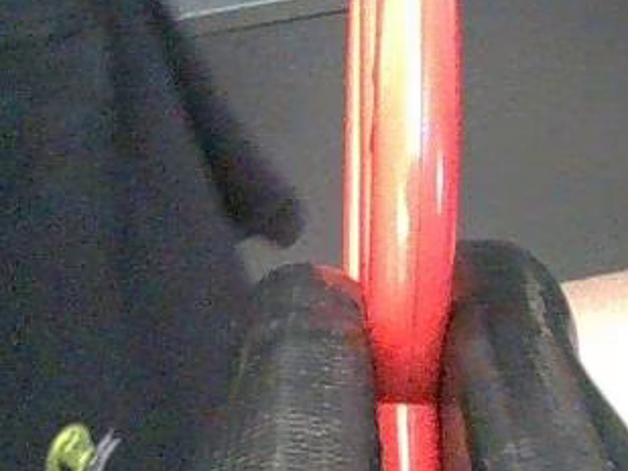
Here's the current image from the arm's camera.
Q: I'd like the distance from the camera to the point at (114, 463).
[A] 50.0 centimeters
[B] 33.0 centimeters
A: B
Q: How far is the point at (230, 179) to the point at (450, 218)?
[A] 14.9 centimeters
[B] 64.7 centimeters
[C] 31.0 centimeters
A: C
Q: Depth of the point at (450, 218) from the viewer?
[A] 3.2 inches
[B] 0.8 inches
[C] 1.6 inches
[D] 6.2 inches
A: A
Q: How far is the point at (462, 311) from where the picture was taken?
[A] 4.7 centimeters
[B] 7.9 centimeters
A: B
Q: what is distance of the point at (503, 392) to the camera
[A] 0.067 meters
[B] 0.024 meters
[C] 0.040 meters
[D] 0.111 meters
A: A
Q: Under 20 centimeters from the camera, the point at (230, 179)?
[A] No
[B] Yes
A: A
